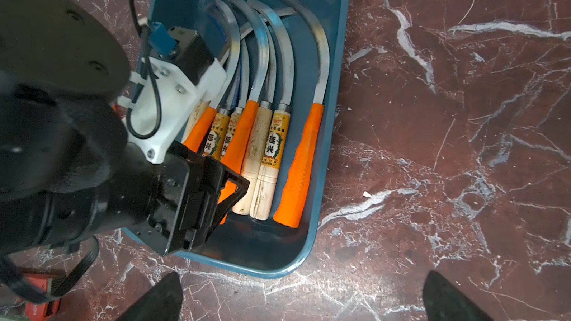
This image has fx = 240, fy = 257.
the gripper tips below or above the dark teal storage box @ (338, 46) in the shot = below
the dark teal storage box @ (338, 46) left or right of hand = right
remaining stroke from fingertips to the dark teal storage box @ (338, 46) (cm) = 20
